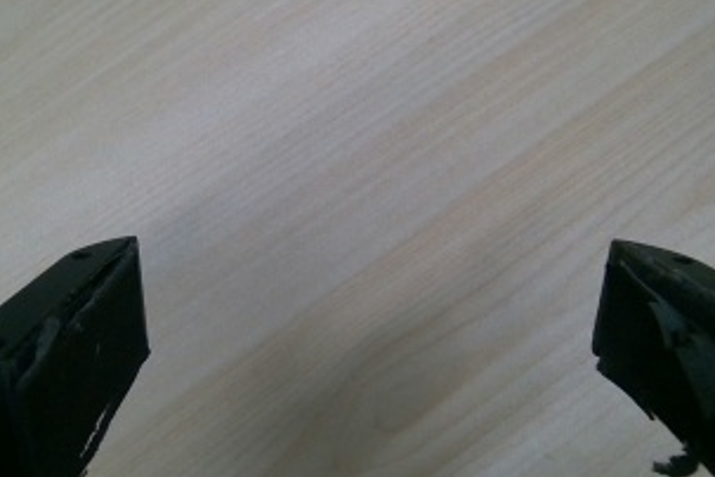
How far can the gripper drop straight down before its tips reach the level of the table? 2.7 centimeters
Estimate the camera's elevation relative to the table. 13.9 centimeters
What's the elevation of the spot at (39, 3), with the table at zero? 0.0 centimeters
